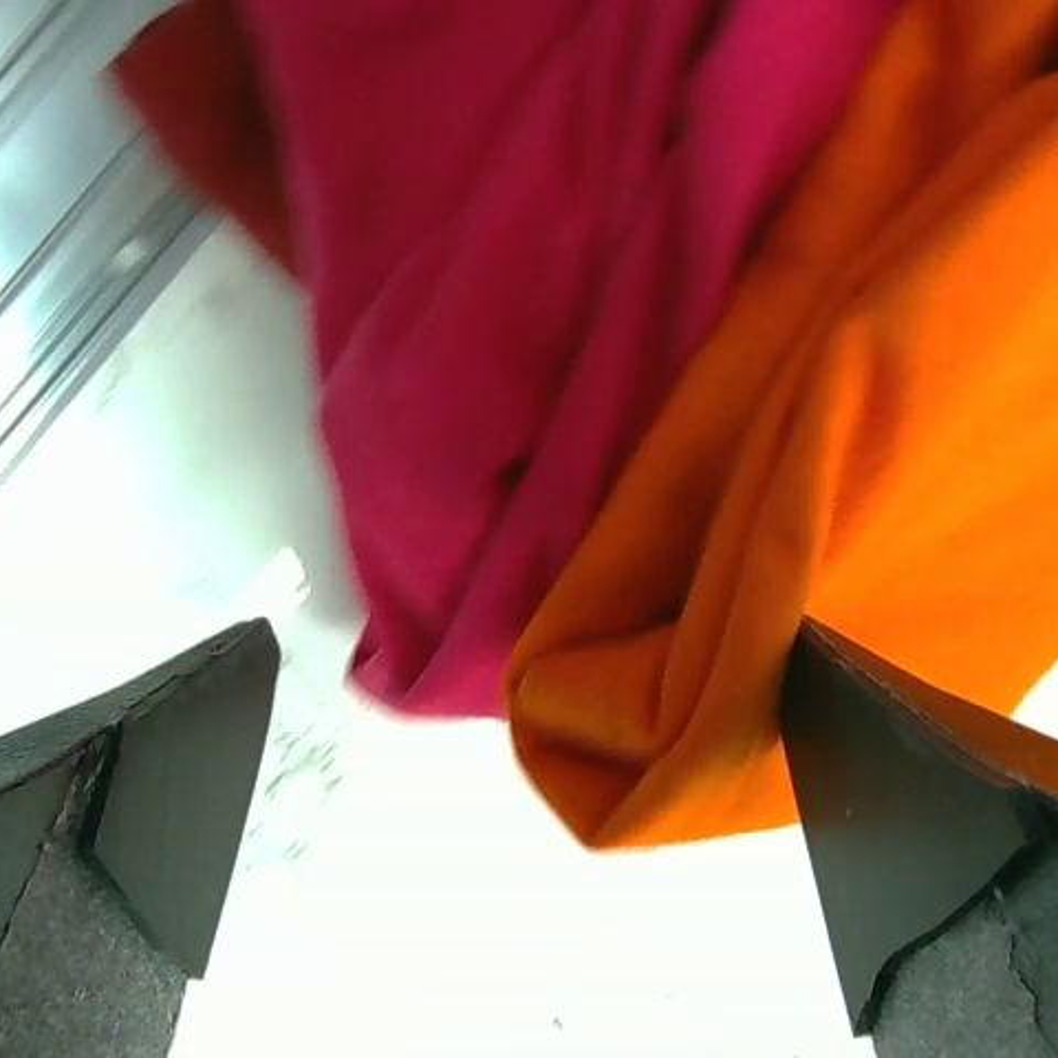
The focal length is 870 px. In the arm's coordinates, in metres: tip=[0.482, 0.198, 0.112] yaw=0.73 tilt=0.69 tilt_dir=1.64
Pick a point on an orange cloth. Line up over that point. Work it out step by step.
Orange cloth: pixel (935, 439)
Where the gripper would land: (479, 607)
Offset right in the picture: about 0.056 m
Offset up in the picture: about 0.037 m
Picture right, in the arm's axes = (cos(yaw), sin(yaw)) = (cos(0.73), sin(0.73)) = (0.745, 0.667)
Picture up, in the arm's axes = (-sin(yaw), cos(yaw)) = (-0.667, 0.745)
Move = offset right * picture right + offset up * picture up = 0.056 * (0.745, 0.667) + 0.037 * (-0.667, 0.745) = (0.017, 0.065) m
Target = tip + move = (0.482, 0.198) + (0.017, 0.065) = (0.499, 0.263) m
Length of the move = sqrt(0.017^2 + 0.065^2) = 0.067 m
Lined up already (within 0.02 m)? 0.067 >= 0.02, so no
